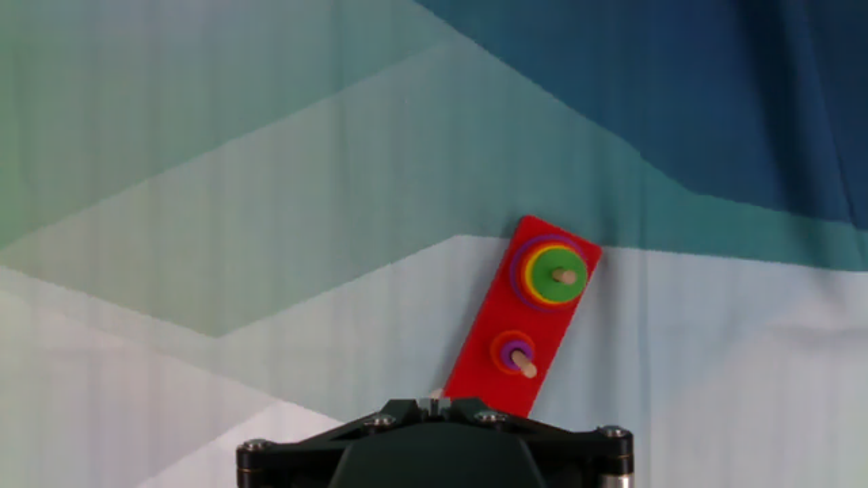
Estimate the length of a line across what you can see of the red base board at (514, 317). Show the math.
Physical size ≈ 5.8 cm
Edge pixels: (483, 303), (561, 339)
Apparent size = √((561 - 483)² + (339 - 303)²) = 86 px
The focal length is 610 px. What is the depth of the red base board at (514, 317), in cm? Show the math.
Depth = focal length · physical size / apparent size = 610 · 5.8 / 86 = 41.1 cm
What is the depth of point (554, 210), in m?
0.427
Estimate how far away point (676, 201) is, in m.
0.431
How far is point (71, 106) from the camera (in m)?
0.403
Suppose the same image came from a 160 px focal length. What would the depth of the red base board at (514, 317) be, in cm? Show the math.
Depth = focal length · physical size / apparent size = 160 · 5.8 / 86 = 10.8 cm
